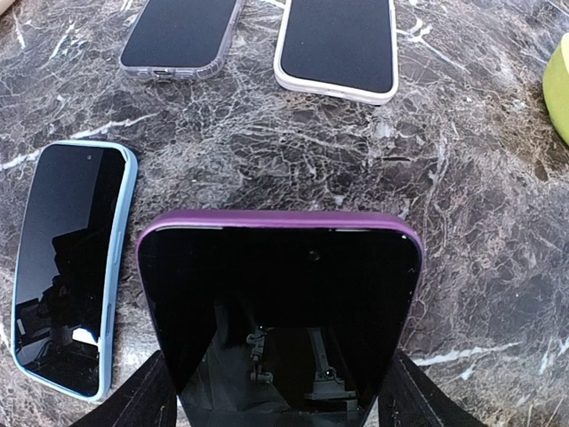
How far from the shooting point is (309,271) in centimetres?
6.9

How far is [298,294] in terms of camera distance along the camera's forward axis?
72 mm

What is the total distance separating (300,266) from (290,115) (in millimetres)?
122

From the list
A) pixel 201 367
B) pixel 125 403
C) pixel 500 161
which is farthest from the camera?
pixel 500 161

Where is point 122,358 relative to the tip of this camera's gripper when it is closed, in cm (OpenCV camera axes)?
(-8.8, 3.0, 5.1)

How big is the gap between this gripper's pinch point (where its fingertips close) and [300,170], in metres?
0.104

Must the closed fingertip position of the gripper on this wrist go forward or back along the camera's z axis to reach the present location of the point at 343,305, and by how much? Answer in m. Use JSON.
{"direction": "back", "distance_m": 0.021}

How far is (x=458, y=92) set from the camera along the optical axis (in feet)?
0.573

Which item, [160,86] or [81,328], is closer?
[81,328]

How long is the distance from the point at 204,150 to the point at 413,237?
0.131 metres

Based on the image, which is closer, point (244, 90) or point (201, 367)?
point (201, 367)

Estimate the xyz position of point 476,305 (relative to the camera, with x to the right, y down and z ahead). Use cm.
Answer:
(12.0, 5.5, 15.0)

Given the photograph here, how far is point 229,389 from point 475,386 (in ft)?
0.520

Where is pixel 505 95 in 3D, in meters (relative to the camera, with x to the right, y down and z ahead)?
(0.176, -0.091, 0.176)

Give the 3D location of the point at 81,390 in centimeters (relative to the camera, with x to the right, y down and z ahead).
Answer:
(-11.2, 10.1, 13.0)

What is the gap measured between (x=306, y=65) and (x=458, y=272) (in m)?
0.150

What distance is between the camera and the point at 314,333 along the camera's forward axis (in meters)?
0.076

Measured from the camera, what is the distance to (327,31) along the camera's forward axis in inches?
6.61

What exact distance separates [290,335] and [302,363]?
0.037 feet

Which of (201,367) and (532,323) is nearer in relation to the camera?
(201,367)

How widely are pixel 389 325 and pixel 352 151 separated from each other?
11.3cm

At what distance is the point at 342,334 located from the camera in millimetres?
76

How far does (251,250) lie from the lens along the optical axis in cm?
6.7

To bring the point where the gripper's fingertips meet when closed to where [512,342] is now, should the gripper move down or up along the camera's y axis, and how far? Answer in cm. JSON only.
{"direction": "down", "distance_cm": 3.1}

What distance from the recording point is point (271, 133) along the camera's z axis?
0.167 meters

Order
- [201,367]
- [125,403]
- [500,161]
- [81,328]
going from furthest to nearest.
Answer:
1. [500,161]
2. [81,328]
3. [201,367]
4. [125,403]

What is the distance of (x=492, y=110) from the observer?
0.568 feet
